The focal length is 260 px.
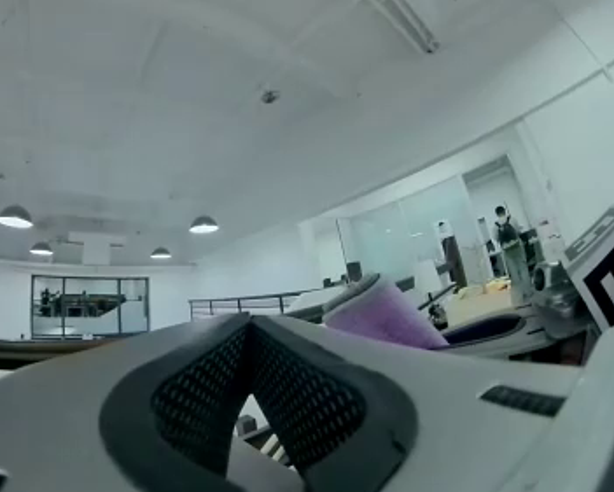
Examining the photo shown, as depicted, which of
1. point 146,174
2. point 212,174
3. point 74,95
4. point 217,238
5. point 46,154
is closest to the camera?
point 74,95

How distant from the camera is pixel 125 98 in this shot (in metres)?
2.42

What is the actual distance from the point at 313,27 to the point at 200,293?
6.78 meters

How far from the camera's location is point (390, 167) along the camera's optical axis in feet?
10.64

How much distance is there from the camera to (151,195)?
483.8cm

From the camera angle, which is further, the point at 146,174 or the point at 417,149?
the point at 146,174

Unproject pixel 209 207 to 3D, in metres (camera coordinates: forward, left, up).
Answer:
(5.906, 2.303, 0.860)

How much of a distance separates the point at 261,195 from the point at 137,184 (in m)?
2.50

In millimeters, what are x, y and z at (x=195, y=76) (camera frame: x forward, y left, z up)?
(2436, 1261, 1950)

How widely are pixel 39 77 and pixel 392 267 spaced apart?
20.941 ft

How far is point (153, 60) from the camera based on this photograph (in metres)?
2.03

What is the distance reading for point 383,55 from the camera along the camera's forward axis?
276.2cm

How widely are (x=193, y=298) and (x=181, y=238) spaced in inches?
66.85

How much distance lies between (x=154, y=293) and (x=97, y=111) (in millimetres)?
5065

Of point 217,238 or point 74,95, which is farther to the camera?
point 217,238

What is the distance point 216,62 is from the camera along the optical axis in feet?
7.60

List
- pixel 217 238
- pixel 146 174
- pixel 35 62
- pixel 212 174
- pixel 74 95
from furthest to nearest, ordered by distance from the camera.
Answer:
pixel 217 238
pixel 212 174
pixel 146 174
pixel 74 95
pixel 35 62

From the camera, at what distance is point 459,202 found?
4.46 meters

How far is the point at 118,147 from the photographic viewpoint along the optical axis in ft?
10.83

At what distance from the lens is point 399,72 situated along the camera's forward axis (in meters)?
2.90

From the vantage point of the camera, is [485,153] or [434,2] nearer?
[434,2]

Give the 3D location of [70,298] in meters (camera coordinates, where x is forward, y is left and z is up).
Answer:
(5.110, 5.703, -1.683)

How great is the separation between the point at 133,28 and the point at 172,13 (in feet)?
1.58
